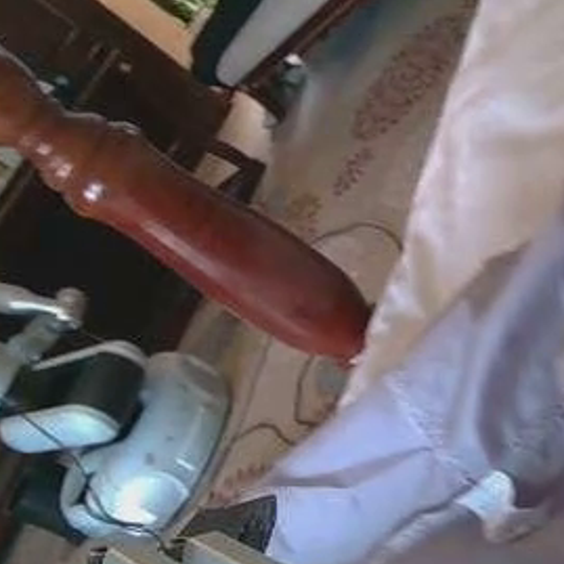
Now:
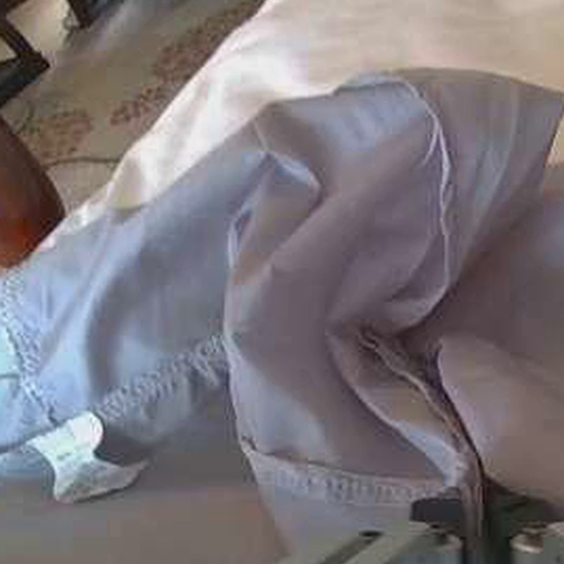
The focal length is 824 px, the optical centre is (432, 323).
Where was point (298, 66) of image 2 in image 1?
[529, 102]
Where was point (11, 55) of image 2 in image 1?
[235, 169]
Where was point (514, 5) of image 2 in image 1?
out of view
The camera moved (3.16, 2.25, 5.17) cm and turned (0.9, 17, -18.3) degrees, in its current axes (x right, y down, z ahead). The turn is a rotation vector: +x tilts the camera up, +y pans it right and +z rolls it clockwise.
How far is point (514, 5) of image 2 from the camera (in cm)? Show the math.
In image 1: out of view, so can't triangulate
Depth by eye ≈ 52.1 cm
